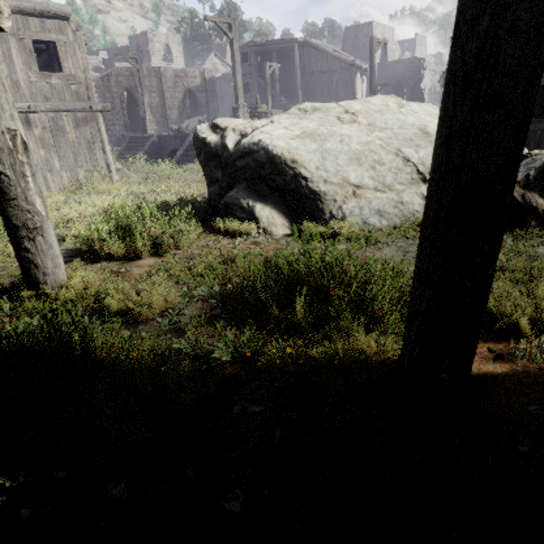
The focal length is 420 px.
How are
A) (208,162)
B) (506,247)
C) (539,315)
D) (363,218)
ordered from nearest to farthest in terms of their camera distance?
(539,315) → (506,247) → (363,218) → (208,162)

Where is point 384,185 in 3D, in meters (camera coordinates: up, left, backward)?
(1.50, -1.97, -7.21)

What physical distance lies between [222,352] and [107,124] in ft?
138

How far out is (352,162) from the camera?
7.32 metres

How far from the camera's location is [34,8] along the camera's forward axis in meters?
13.0

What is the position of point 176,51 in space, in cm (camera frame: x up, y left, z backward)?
(3528, 1518, -6729)

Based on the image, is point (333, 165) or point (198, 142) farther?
point (198, 142)

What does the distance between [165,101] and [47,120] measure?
3152cm

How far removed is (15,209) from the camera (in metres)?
4.34

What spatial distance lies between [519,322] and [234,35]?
61.7 feet

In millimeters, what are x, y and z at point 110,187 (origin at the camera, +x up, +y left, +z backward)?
(2691, 5129, -13506)

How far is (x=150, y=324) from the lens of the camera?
410cm

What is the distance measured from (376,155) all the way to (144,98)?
22911 millimetres

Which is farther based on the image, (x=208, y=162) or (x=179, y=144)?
(x=179, y=144)

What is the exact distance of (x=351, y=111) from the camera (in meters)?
8.74

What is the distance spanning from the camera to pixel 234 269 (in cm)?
516

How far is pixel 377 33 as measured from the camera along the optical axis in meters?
50.5

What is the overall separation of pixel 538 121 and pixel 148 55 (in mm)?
66269

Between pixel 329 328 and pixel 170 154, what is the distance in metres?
22.4

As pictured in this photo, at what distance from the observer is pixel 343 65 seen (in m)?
39.9

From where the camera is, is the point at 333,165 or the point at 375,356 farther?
the point at 333,165

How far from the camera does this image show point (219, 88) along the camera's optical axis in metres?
59.5

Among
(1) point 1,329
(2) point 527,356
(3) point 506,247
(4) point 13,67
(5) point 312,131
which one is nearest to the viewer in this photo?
(2) point 527,356
